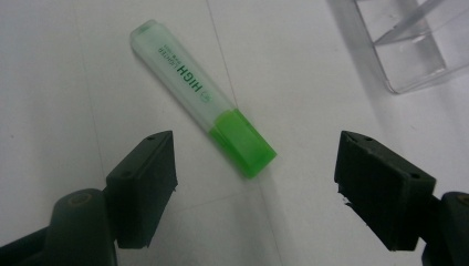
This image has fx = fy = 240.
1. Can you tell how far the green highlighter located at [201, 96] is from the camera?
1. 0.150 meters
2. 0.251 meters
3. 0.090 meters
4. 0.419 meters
1. 0.150 meters
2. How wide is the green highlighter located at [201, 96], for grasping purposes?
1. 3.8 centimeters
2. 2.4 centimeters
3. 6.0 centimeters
2. 2.4 centimeters
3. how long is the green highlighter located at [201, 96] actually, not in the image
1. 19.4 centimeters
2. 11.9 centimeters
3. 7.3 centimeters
2. 11.9 centimeters
